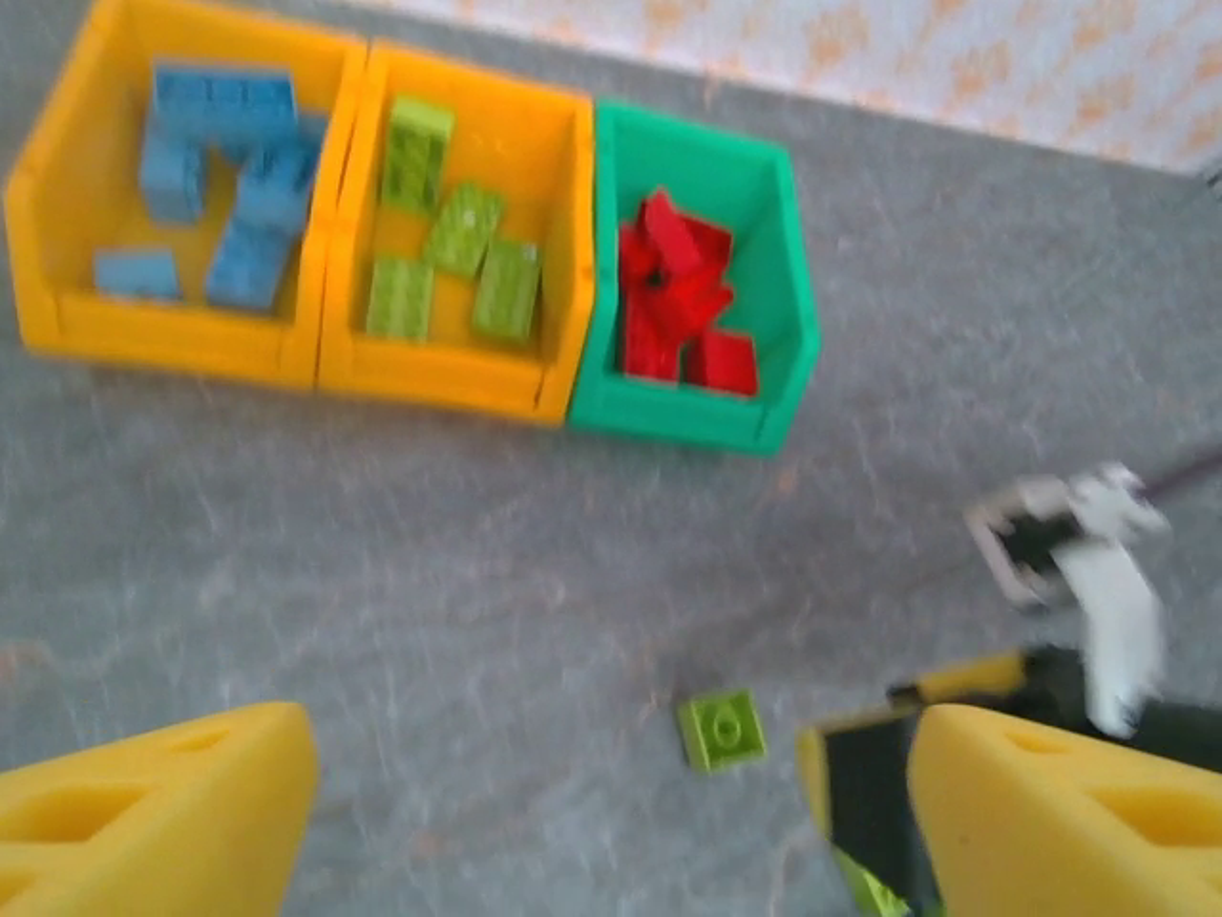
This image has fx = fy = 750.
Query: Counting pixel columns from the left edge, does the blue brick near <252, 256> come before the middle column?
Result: Yes.
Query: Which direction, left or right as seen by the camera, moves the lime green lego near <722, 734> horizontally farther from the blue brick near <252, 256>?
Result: Right.
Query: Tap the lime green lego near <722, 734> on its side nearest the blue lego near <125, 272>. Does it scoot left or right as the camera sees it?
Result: Right.
